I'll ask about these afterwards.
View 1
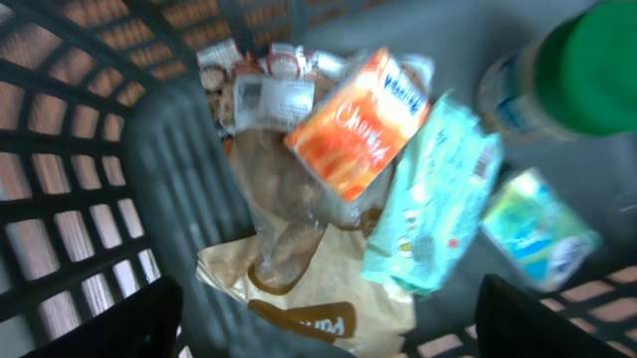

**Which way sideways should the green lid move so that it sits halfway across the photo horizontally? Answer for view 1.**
left

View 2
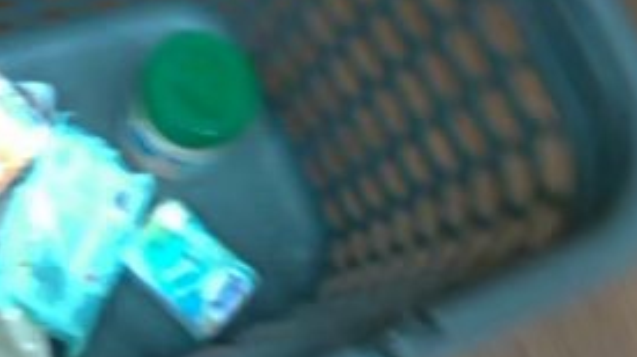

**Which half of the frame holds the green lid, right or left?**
left

